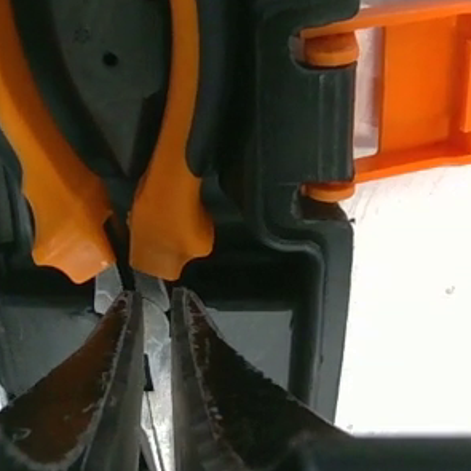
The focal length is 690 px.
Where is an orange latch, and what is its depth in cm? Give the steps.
Location: (431, 80)
Endpoints: (405, 4), (409, 172)
Apparent size = sqrt((409 - 405)^2 + (172 - 4)^2) = 168 px
Real size ≈ 3.7 cm
Distance = focal length * real size / apparent size = 690 * 3.7 / 168 = 15.2 cm
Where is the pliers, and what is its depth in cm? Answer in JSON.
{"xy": [98, 224], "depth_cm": 14.8}
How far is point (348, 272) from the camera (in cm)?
14.2
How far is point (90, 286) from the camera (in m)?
0.169
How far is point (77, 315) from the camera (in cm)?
16.8
